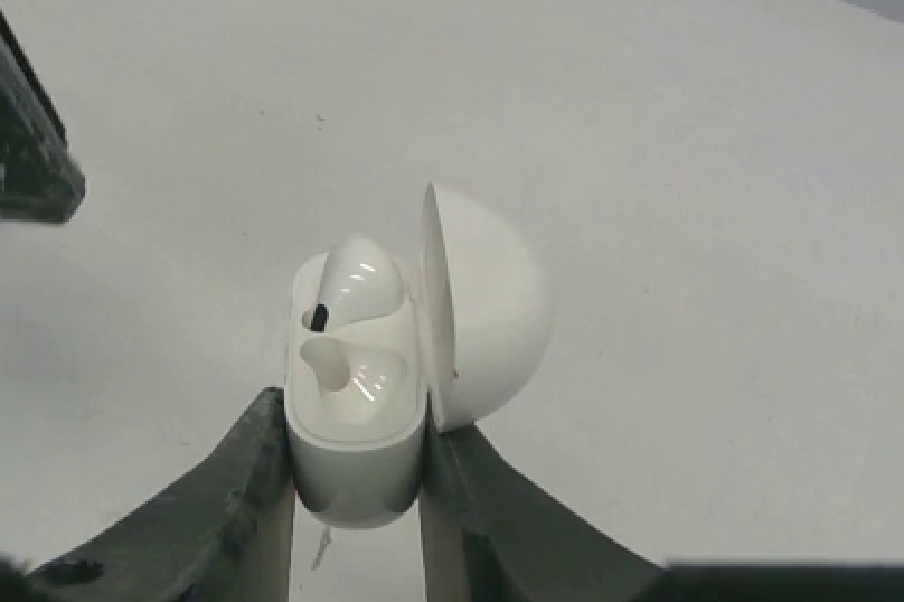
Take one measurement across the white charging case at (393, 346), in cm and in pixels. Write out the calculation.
Physical size ≈ 4.5 cm
Edge pixels: (293, 452), (508, 225)
Apparent size = √((508 - 293)² + (452 - 225)²) = 313 px
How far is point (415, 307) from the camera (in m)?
0.135
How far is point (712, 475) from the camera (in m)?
0.304
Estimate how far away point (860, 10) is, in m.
0.519
